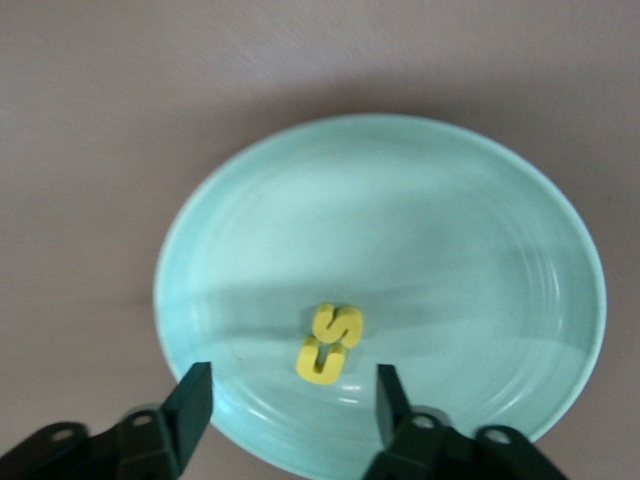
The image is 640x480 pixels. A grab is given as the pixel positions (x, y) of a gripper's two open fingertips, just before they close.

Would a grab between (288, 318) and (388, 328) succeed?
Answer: Yes

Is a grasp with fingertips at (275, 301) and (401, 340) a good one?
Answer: Yes

